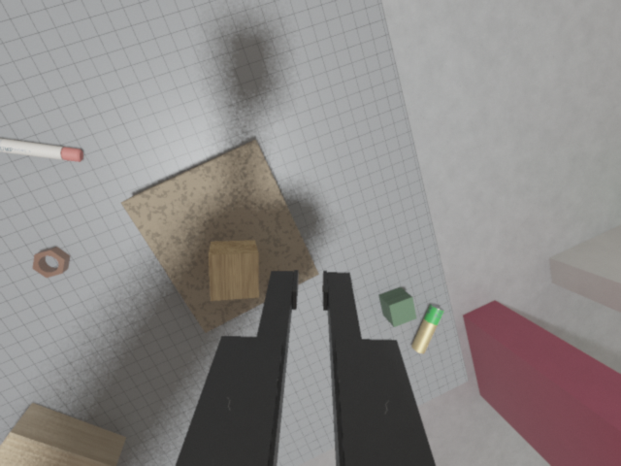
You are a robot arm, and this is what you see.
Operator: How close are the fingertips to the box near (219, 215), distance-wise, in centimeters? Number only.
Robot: 11.3
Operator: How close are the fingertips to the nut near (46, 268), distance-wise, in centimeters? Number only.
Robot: 21.8
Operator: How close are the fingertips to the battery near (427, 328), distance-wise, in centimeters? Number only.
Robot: 22.7
